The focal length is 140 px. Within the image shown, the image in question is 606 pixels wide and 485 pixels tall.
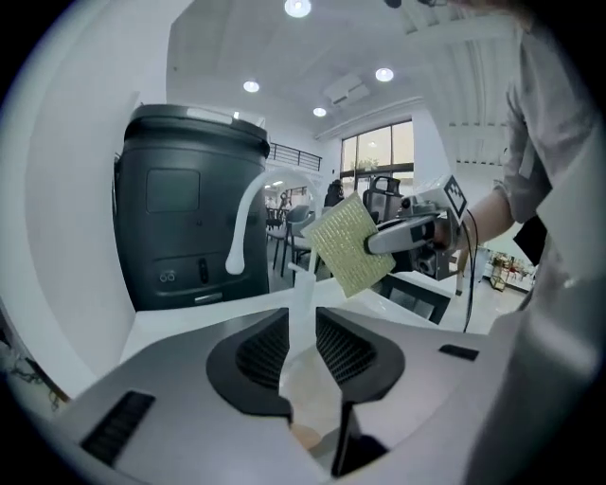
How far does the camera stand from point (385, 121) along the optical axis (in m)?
4.032

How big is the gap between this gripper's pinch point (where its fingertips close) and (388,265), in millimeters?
135

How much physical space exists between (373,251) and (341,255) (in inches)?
1.61

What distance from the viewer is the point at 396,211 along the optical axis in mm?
1445

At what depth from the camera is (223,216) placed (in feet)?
1.386

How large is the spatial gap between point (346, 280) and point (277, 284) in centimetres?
137.5

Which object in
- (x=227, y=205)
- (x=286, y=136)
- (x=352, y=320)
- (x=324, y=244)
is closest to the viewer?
(x=352, y=320)

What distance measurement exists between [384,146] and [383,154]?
357 millimetres

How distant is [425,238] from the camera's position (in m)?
0.156

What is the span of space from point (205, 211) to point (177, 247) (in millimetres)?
137

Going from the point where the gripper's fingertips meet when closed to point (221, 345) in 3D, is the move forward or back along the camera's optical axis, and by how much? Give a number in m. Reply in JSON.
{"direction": "back", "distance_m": 0.058}

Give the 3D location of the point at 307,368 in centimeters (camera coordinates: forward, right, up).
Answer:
(31.6, 1.2, -35.9)

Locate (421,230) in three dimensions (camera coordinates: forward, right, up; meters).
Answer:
(0.153, 0.153, 0.012)

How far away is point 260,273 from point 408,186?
18.572ft

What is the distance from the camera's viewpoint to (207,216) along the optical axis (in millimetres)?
387

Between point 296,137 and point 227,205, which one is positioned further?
point 296,137

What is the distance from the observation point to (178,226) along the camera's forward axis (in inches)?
13.17

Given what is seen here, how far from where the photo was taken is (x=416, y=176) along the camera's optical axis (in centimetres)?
341.3

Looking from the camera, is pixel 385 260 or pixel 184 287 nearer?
pixel 385 260

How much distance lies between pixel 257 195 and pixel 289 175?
0.308 m

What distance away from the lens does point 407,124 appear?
11.823 ft

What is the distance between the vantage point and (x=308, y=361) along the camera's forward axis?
33.7 centimetres

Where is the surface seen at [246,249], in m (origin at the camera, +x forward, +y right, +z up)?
(0.502, -0.205, -0.036)

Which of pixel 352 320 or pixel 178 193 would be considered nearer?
pixel 352 320

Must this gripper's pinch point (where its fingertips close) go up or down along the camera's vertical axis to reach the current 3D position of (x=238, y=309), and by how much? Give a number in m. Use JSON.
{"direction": "down", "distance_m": 0.130}

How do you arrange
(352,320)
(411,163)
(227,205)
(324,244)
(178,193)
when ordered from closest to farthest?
(352,320) < (324,244) < (178,193) < (227,205) < (411,163)

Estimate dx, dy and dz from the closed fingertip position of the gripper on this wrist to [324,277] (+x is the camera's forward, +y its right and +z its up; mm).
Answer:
(1554, 248, -394)
